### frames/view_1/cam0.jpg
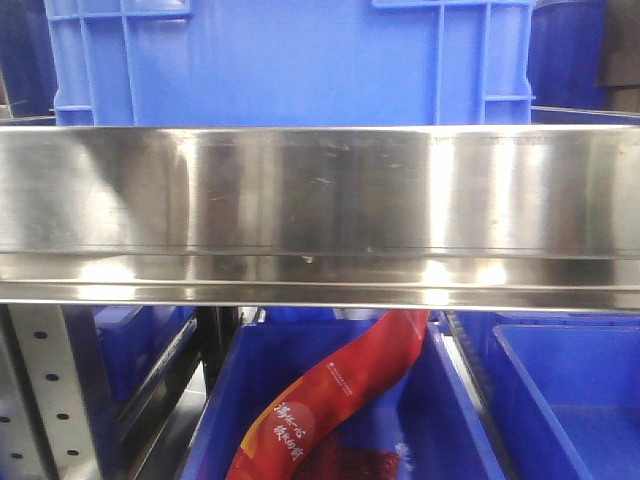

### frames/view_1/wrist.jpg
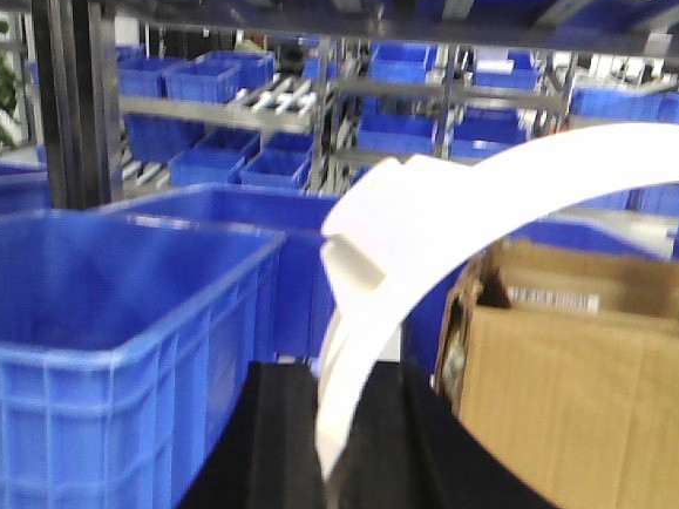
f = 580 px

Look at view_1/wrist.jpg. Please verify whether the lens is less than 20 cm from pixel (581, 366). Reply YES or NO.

NO

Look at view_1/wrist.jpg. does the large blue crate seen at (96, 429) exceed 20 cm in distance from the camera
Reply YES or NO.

YES

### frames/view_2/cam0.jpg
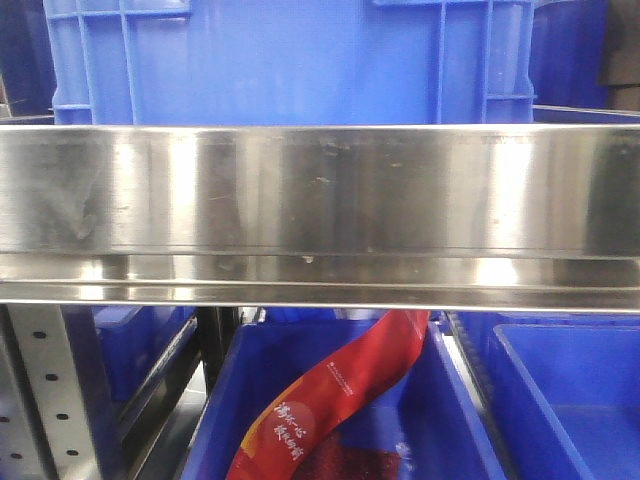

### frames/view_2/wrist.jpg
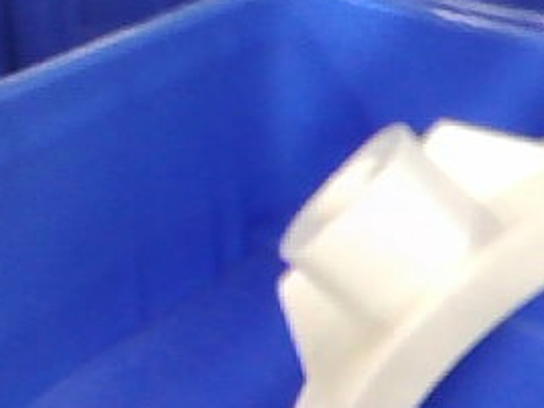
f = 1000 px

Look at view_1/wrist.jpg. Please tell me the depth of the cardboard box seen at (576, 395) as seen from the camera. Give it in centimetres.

approx. 39.3 cm

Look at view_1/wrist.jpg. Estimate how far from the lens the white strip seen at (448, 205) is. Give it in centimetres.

approx. 12.6 cm

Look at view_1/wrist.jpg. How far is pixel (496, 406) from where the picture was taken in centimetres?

approx. 40.7 cm

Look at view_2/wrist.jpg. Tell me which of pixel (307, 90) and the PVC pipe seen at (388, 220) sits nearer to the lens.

the PVC pipe seen at (388, 220)

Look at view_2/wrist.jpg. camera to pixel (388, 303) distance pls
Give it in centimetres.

approx. 11.9 cm

